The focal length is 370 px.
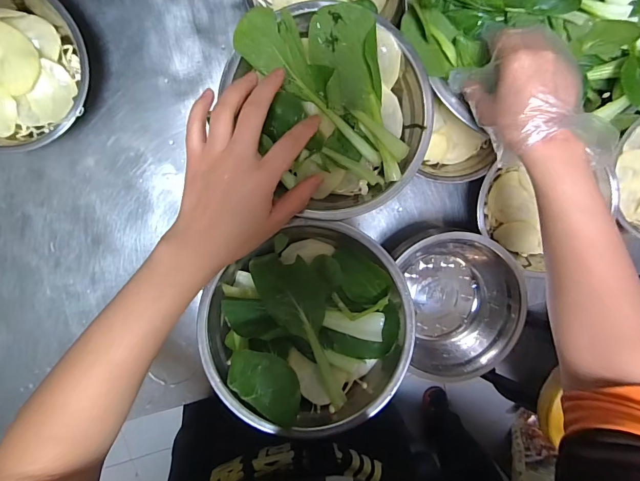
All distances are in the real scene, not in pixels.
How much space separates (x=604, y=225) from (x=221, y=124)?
0.323 meters

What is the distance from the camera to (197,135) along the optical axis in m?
0.297

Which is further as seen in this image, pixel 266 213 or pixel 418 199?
pixel 418 199

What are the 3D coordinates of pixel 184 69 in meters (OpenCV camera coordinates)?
(-0.179, -0.225, 0.494)

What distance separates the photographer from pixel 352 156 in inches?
14.25

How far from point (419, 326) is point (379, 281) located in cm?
20.8

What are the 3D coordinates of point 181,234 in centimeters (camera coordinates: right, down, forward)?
(-10.7, -0.5, 28.8)

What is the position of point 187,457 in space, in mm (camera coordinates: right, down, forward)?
(-177, 289, 499)

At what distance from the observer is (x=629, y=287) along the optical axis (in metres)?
0.300

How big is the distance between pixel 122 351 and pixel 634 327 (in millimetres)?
394

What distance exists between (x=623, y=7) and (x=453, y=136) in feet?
0.665

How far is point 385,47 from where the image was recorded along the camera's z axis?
357 millimetres

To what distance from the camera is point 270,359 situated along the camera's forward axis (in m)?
0.318

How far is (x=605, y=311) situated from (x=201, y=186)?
337 millimetres

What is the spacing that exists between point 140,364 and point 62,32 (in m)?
0.424

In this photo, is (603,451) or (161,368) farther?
(161,368)

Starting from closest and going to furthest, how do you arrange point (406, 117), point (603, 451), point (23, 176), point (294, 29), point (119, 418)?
point (603, 451) → point (119, 418) → point (294, 29) → point (406, 117) → point (23, 176)

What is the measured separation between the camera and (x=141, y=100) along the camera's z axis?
0.492m

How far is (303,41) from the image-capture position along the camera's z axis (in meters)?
0.339

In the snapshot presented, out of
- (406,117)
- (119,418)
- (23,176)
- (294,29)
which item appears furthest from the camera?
(23,176)

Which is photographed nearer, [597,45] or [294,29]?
[294,29]

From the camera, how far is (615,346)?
297mm

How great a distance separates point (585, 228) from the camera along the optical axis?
0.313 m
